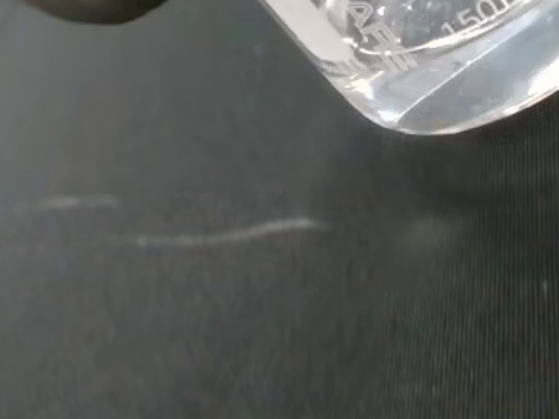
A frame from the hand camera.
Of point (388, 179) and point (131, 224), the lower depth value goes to point (388, 179).
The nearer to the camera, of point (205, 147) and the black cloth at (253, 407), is the black cloth at (253, 407).
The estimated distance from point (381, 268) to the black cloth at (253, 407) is 32 millimetres.
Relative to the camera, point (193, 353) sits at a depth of 177 millimetres.
